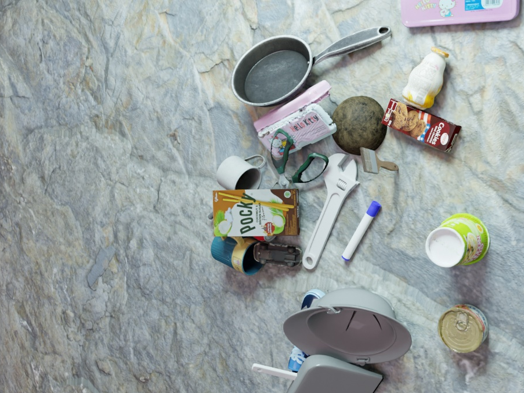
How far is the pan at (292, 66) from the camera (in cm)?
109.8
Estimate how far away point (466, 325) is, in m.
0.97
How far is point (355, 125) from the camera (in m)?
1.04
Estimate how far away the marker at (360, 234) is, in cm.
110.7
